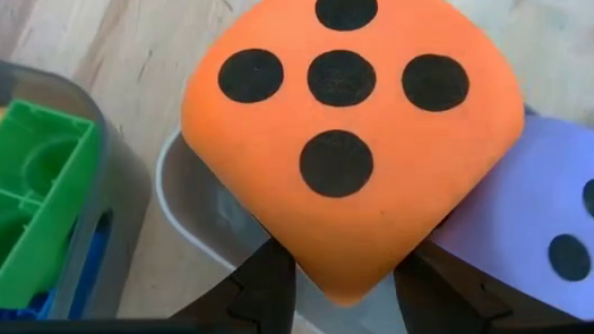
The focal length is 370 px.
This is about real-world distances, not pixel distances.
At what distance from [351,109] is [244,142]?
0.03 meters

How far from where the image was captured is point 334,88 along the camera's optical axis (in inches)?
3.49

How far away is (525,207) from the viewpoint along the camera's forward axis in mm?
133

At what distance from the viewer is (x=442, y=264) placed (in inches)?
3.05

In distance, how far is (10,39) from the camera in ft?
0.70

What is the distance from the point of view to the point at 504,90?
3.37 inches

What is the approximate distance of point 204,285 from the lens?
7.66 inches

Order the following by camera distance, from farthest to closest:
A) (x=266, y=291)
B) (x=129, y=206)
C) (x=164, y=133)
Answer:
1. (x=164, y=133)
2. (x=129, y=206)
3. (x=266, y=291)

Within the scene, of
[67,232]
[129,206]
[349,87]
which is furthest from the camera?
[129,206]

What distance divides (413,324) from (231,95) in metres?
0.07

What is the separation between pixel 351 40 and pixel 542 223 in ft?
0.33

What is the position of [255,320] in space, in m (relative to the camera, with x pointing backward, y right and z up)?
(-0.057, -0.007, -0.024)

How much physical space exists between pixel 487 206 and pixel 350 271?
3.13 inches

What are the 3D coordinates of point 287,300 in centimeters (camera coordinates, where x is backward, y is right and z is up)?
(-8.4, -0.2, -3.1)

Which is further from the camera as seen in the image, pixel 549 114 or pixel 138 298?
pixel 549 114

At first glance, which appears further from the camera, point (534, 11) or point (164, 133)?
point (534, 11)

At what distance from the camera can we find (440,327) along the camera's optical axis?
0.07m

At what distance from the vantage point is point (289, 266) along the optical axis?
0.08 meters

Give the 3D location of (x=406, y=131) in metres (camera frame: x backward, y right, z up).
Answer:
(-0.083, 0.025, 0.008)

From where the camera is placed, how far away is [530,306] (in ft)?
0.19

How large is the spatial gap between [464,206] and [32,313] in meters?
0.16

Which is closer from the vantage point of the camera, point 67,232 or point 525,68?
point 67,232

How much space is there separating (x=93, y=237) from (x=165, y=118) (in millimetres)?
95
